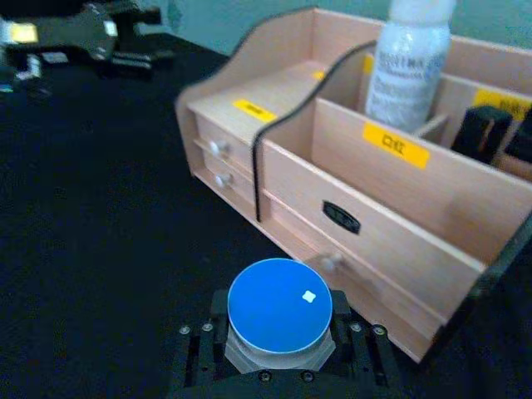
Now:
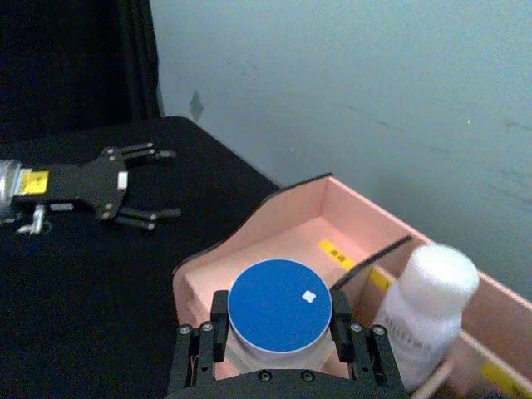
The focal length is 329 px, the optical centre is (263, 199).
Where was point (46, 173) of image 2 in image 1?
[32, 24]
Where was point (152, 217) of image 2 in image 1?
[147, 58]
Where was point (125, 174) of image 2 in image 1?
[112, 24]
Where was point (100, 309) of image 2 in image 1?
[114, 172]
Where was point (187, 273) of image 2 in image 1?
[189, 103]
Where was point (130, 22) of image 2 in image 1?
out of view
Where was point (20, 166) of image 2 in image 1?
[5, 19]
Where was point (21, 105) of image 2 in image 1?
out of view
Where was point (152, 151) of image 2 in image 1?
[137, 9]
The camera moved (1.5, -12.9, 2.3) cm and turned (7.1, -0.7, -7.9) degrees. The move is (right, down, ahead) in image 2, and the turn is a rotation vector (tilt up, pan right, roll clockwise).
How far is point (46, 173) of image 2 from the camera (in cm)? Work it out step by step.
In image 1: (32, 24)
Lens distortion: small
With the camera's turn undone = (32, 24) rotated by (-7.1, 0.7, 7.9) degrees = (73, 47)
Disparity in y = 47 − 173 = -126 px
Pixels from centre = 47 − 199 = -152 px
Depth = (focal length × move down − pixels from centre × move ahead) / disparity = (329 × (-12.9) − (-152) × 2.3) / (-126) = (-4244.1 − (-349.6)) / (-126) = -3894.5 / (-126) = 30.9 cm
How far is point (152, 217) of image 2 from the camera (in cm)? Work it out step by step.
In image 1: (147, 58)
Lens distortion: small
With the camera's turn undone = (147, 58) rotated by (-7.1, 0.7, 7.9) degrees = (173, 91)
Disparity in y = 91 − 217 = -126 px
Pixels from centre = 91 − 199 = -108 px
Depth = (focal length × move down − pixels from centre × move ahead) / disparity = (329 × (-12.9) − (-108) × 2.3) / (-126) = (-4244.1 − (-248.4)) / (-126) = -3995.7 / (-126) = 31.7 cm
